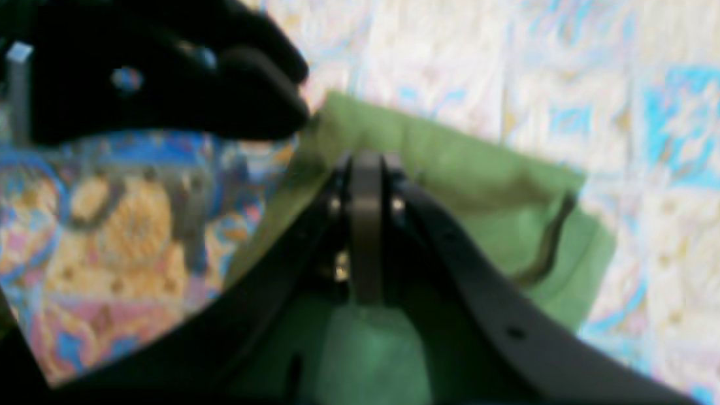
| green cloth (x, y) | (477, 179) |
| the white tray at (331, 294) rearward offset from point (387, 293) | Not in the image. |
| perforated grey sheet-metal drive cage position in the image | Not in view. |
